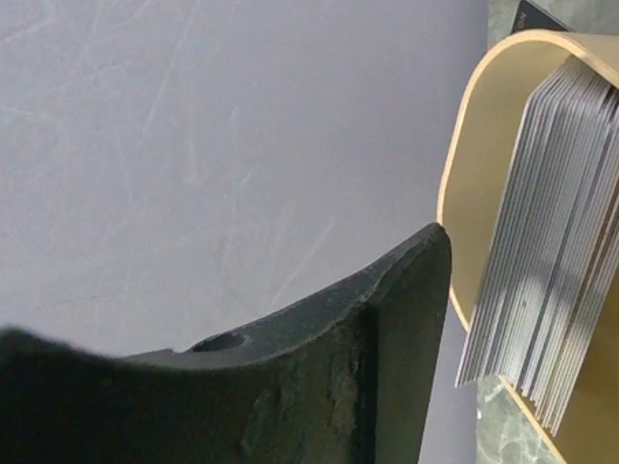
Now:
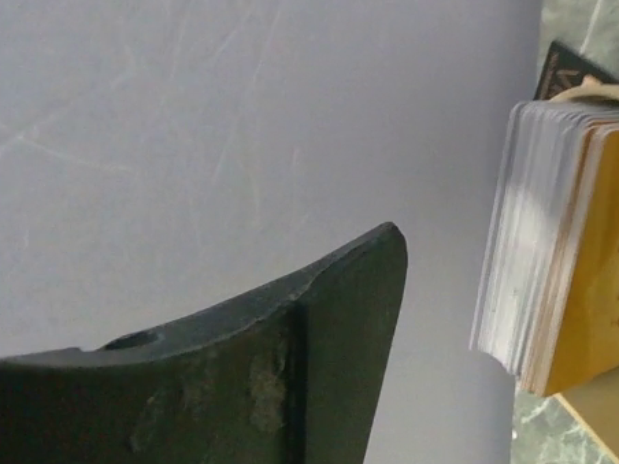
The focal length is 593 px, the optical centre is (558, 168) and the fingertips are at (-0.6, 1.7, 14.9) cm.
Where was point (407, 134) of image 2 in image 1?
[352, 100]
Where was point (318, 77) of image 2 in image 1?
[254, 35]
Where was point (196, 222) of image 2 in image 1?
[126, 175]
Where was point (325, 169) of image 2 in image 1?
[264, 129]
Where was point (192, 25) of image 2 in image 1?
out of view
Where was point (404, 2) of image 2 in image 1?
out of view
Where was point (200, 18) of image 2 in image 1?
out of view
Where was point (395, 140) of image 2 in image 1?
[339, 104]
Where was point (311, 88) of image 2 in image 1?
[247, 46]
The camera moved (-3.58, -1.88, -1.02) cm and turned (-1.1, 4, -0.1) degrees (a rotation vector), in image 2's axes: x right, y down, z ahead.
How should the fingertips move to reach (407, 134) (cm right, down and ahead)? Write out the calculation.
Same point in image 1: (352, 100)
Lens distortion: small
Corrected for the turn = (352, 100) rotated by (1.1, -4, 0.1) degrees = (304, 86)
Parallax in x = 304 - 407 = -103 px
Pixels from centre = 304 - 558 = -254 px
Depth = (focal length * move right - pixels from centre * move ahead) / parallax = (593 * (-3.58) - (-254) * (-1.02)) / (-103) = (-2122.94 - 259.08) / (-103) = -2382.02 / (-103) = 23.1 cm
Right of the camera = (x - centre x) * depth / focal length = (407 - 558) * 23.1 / 593 = -5.9 cm
Down from the camera = (y - centre y) * depth / focal length = (134 - 168) * 23.1 / 593 = -1.3 cm
From the fingertips = (right, down, depth) - fingertips = (-5.9, -1.3, 23.1) - (-0.6, 1.7, 14.9) = (-5.3, -3.0, 8.2) cm
Would closing now pinch that exact spot? no
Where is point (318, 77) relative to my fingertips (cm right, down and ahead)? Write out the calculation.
Same point in image 1: (254, 35)
Lens distortion: small
Corrected for the turn = (254, 35) rotated by (1.1, -4, 0.1) degrees = (198, 17)
Parallax in x = 198 - 318 = -120 px
Pixels from centre = 198 - 558 = -360 px
Depth = (focal length * move right - pixels from centre * move ahead) / parallax = (593 * (-3.58) - (-360) * (-1.02)) / (-120) = (-2122.94 - 367.2) / (-120) = -2490.14 / (-120) = 20.8 cm
Right of the camera = (x - centre x) * depth / focal length = (318 - 558) * 20.8 / 593 = -8.4 cm
Down from the camera = (y - centre y) * depth / focal length = (77 - 168) * 20.8 / 593 = -3.2 cm
From the fingertips = (right, down, depth) - fingertips = (-8.4, -3.2, 20.8) - (-0.6, 1.7, 14.9) = (-7.8, -4.9, 5.9) cm
Would closing now pinch that exact spot? no
